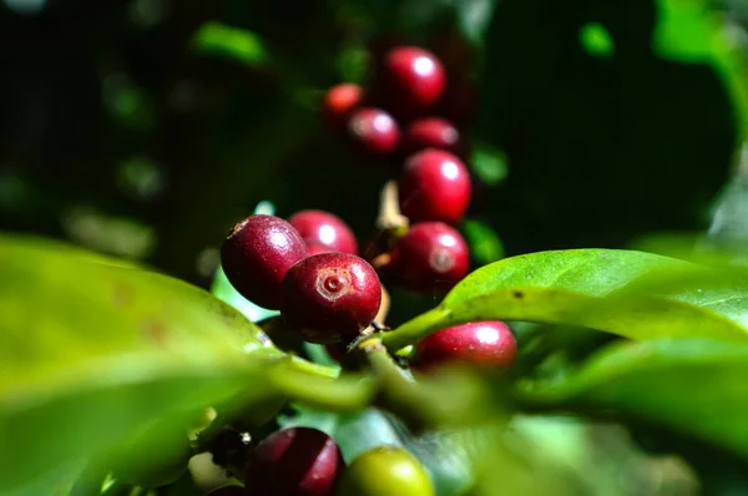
[INFO] the red coffee cherry at column 468, row 347 depth from viewpoint: 22 cm
